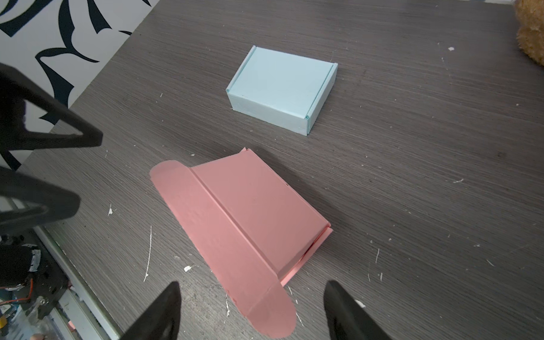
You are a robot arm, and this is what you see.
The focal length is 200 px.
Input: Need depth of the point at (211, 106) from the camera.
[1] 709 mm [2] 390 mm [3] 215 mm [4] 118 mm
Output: [2] 390 mm
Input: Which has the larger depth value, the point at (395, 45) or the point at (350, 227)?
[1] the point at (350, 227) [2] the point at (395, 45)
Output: [2] the point at (395, 45)
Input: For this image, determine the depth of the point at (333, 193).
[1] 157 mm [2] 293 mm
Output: [2] 293 mm
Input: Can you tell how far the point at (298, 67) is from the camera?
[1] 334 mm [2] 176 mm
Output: [1] 334 mm
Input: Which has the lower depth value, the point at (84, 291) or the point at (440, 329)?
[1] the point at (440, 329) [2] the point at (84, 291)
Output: [1] the point at (440, 329)
